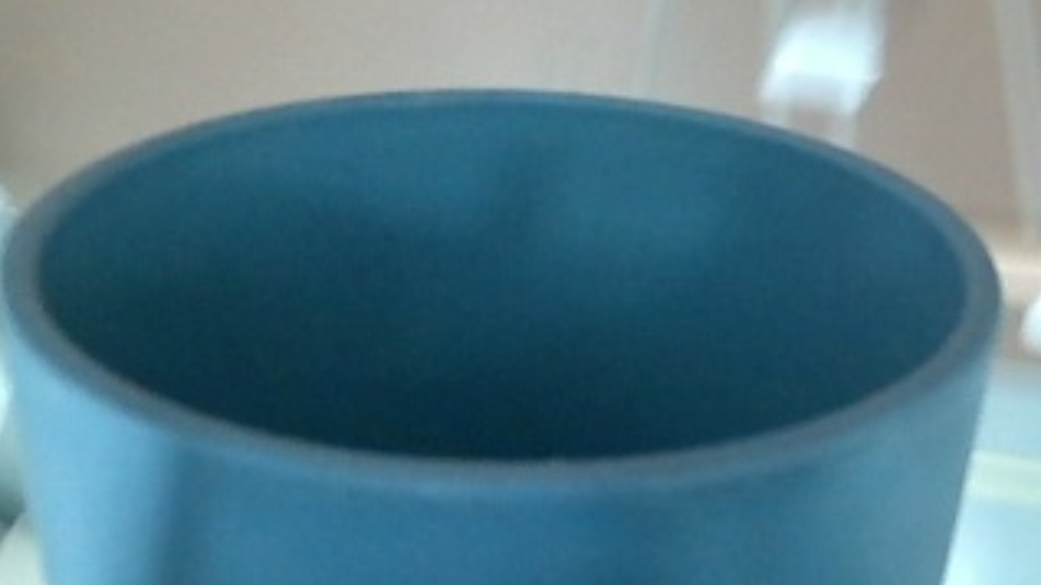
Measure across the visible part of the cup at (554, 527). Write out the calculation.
True span ~ 6.6 cm
Endpoints: (37, 527), (953, 527)
Span in the image = 953 - 37 = 916 px
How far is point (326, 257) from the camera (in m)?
0.133
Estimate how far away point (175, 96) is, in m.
0.577
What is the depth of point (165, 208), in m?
0.118
